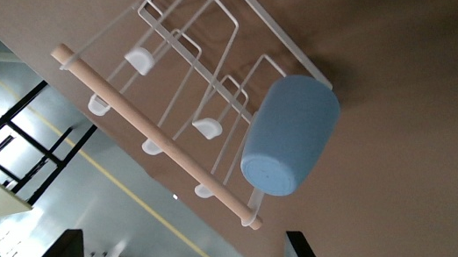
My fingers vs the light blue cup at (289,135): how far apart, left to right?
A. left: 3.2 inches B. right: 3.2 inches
B
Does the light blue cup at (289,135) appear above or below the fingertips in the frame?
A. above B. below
A
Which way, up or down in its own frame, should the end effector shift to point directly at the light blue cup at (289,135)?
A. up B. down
A
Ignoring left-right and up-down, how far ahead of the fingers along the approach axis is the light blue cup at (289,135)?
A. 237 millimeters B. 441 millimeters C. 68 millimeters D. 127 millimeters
D
